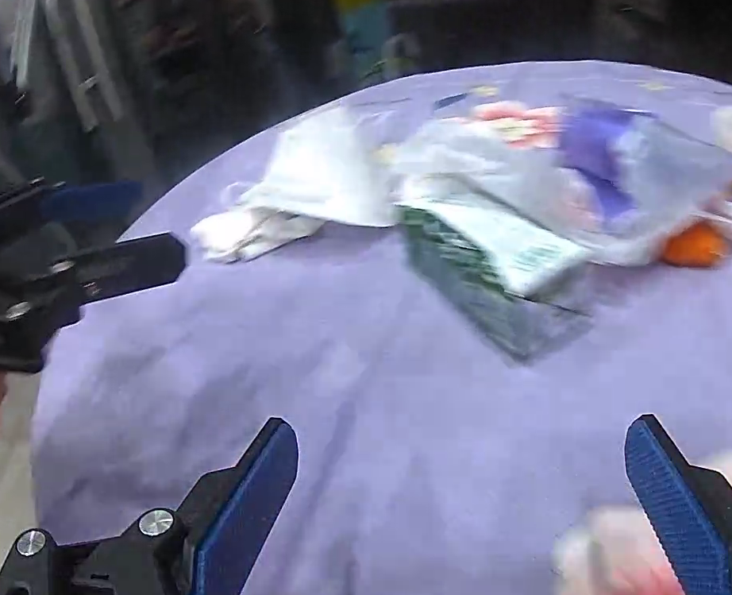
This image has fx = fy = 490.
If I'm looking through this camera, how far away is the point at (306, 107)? 107.2 cm.
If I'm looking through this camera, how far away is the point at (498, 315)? 22.3 cm.
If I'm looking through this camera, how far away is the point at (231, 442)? 23.4 cm.
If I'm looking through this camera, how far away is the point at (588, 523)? 15.4 cm.
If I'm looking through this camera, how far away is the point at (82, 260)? 14.5 cm.
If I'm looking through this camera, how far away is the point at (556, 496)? 16.6 cm.
